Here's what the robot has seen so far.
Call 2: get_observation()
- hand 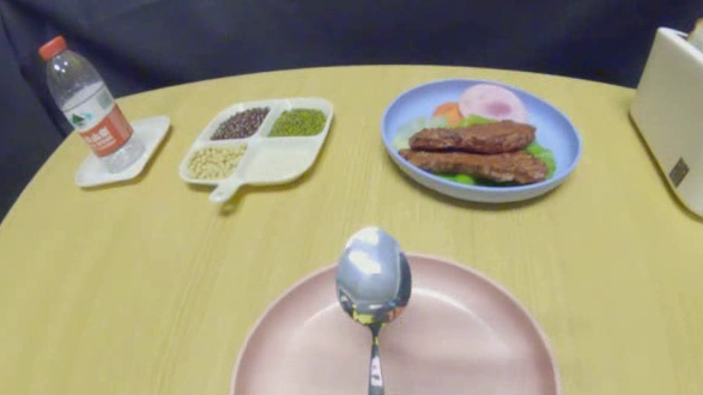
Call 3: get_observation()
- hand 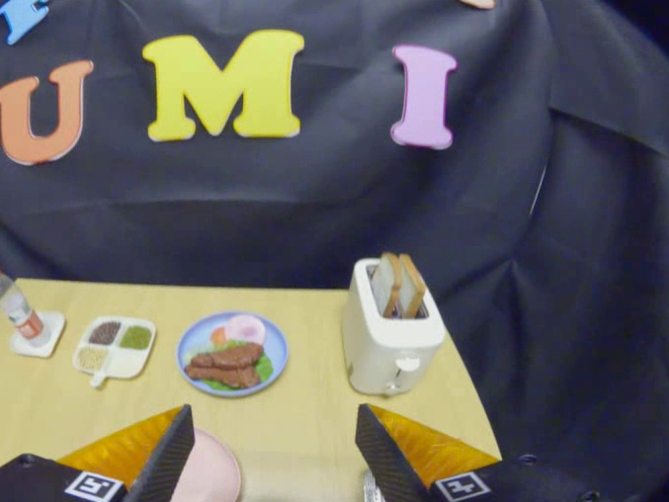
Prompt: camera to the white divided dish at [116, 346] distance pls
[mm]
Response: About 478 mm

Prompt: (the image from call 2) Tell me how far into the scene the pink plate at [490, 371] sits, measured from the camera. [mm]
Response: About 212 mm

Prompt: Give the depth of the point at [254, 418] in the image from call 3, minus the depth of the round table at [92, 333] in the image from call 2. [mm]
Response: 158 mm

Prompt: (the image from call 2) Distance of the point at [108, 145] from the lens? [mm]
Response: About 411 mm

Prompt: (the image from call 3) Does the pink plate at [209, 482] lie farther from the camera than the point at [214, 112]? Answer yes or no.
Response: No

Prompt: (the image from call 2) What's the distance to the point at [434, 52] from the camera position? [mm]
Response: About 631 mm

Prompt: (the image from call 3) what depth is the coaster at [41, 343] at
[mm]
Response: About 417 mm

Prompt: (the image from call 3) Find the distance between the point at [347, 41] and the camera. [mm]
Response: About 558 mm

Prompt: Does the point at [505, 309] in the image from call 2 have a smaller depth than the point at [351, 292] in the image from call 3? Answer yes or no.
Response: Yes

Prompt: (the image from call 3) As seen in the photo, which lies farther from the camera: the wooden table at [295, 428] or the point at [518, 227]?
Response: The point at [518, 227]

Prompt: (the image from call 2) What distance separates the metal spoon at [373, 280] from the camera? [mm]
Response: About 171 mm

